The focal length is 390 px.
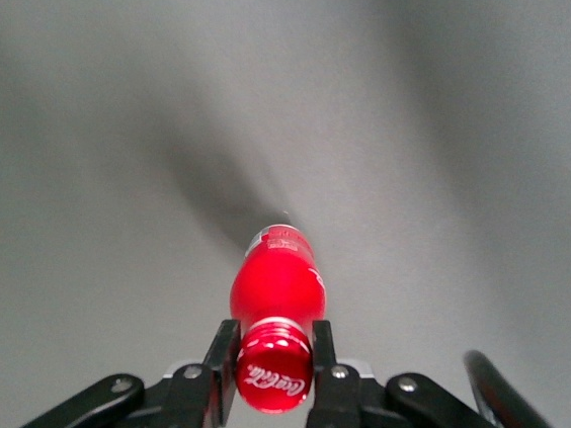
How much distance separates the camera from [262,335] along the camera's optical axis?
0.135 metres

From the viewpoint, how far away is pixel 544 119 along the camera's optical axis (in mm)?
341

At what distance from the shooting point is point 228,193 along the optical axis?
34.8cm

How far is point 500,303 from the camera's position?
0.377 m

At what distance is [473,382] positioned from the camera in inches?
10.93

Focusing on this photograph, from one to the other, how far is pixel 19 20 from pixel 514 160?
17.16 inches

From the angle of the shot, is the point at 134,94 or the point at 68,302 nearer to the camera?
the point at 134,94

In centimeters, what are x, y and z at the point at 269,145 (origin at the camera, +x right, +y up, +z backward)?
(-1.3, 6.0, -33.9)

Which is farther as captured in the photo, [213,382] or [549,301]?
[549,301]

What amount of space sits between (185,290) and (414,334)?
224 millimetres

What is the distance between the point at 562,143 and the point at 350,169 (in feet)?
0.644

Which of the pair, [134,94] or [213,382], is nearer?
[213,382]

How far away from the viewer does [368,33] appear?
1.055 feet

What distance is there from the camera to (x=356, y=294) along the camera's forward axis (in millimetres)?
370

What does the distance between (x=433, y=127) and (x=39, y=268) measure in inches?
14.72

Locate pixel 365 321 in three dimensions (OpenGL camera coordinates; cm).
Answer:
(7.8, -10.4, -37.6)

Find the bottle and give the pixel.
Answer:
[272,285]

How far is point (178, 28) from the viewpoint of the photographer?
316 mm
